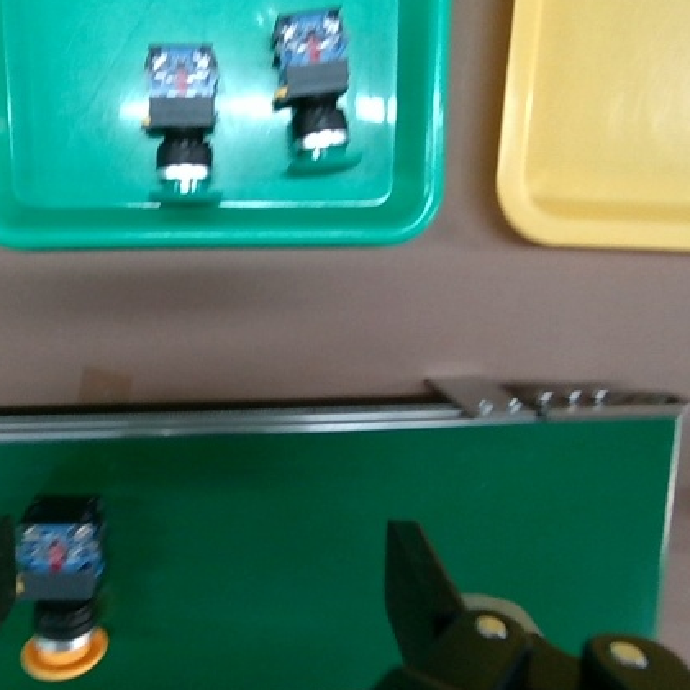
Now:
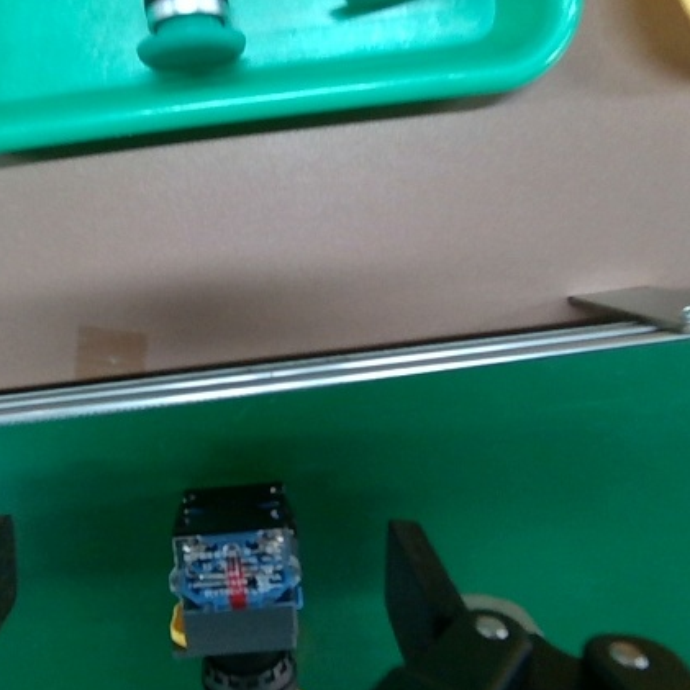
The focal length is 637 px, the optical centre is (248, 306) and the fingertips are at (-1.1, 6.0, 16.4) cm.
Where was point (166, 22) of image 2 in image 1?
[171, 182]
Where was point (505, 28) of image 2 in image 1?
[396, 202]
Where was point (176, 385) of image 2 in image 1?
[147, 421]
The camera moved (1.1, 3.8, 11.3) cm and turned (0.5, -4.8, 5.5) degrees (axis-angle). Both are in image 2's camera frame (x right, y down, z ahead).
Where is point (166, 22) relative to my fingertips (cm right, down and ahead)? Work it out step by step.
Match in image 1: (171, 182)
Lens distortion: small
Without the rotation = (171, 182) rotated by (-0.5, 4.8, -5.5) degrees = (214, 194)
Disparity in y = 194 − 22 = 172 px
Pixels from centre = 194 − 306 = -112 px
Depth = (focal length × move down − pixels from centre × move ahead) ÷ disparity = (637 × 3.8 − (-112) × 11.3) ÷ 172 = (2420.6 − (-1265.6)) ÷ 172 = 3686.2 ÷ 172 = 21.4 cm
Right of the camera = (x − centre x) × depth ÷ focal length = (166 − 248) × 21.4 ÷ 637 = -2.8 cm
Down from the camera = (y − centre y) × depth ÷ focal length = (22 − 306) × 21.4 ÷ 637 = -9.5 cm
Offset = (right, down, depth) − fingertips = (-2.8, -9.5, 21.4) − (-1.1, 6.0, 16.4) = (-1.7, -15.5, 5.0) cm
Is that point where the fingertips would close? no
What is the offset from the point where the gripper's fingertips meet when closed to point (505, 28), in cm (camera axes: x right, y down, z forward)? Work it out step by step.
Match in image 1: (396, 202)
Lens distortion: small
Without the rotation = (396, 202) rotated by (-0.5, 4.8, -5.5) degrees = (442, 189)
Disparity in y = 189 − 28 = 161 px
Pixels from centre = 189 − 306 = -117 px
Depth = (focal length × move down − pixels from centre × move ahead) ÷ disparity = (637 × 3.8 − (-117) × 11.3) ÷ 161 = (2420.6 − (-1322.1)) ÷ 161 = 3742.7 ÷ 161 = 23.2 cm
Right of the camera ≈ 9.5 cm
Down from the camera ≈ -10.2 cm
Offset = (right, down, depth) − fingertips = (9.5, -10.2, 23.2) − (-1.1, 6.0, 16.4) = (10.6, -16.2, 6.8) cm
Is that point where the fingertips would close? no
